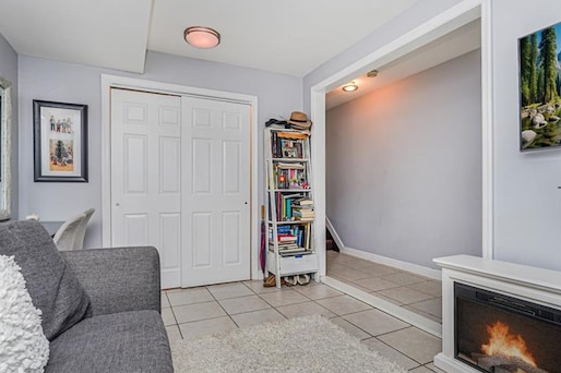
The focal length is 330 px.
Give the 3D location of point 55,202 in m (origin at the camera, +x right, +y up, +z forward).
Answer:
(-2.05, -0.14, 2.99)

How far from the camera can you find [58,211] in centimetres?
300

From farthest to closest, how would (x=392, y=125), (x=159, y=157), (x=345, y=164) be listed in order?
(x=345, y=164) → (x=392, y=125) → (x=159, y=157)

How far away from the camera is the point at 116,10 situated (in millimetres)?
2176

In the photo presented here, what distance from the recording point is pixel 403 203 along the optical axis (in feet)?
14.0

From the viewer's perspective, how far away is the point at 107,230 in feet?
10.5

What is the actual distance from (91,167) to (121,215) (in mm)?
543

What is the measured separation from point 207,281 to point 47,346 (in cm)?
265

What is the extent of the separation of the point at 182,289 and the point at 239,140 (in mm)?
1740

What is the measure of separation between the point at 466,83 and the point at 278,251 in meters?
2.66

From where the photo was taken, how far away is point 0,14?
7.21 ft

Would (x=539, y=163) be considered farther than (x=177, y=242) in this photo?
No

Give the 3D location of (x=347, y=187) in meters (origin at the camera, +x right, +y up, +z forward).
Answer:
(1.07, 0.00, 5.30)

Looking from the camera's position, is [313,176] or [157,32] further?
[313,176]

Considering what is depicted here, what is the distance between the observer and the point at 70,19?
2.28 meters

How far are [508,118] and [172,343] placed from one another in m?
2.54

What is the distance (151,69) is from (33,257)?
2611 millimetres

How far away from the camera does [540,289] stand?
4.95 feet

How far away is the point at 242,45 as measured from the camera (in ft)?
10.5

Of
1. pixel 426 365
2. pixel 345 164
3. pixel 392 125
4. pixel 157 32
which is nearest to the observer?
pixel 426 365

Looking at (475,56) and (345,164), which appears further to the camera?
(345,164)

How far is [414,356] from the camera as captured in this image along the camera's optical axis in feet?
6.97

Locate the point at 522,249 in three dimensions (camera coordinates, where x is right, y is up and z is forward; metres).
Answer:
(1.33, -0.34, 1.84)
